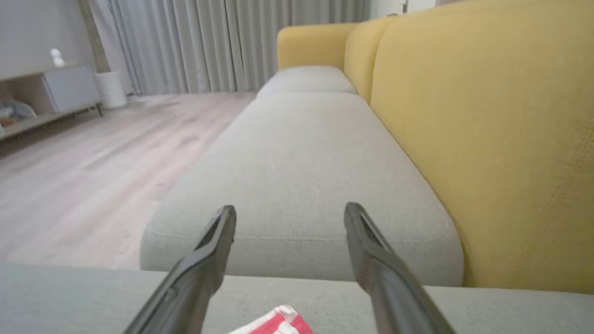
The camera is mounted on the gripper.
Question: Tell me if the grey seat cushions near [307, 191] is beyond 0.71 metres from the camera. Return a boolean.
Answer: False

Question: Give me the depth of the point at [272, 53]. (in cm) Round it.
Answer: 332 centimetres.

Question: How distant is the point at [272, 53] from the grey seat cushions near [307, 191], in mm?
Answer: 3162 millimetres.

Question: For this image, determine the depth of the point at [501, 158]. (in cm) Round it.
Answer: 40 centimetres.

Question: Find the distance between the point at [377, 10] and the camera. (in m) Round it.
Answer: 2.68 metres.

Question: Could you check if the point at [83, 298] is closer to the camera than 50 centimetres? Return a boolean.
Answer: True

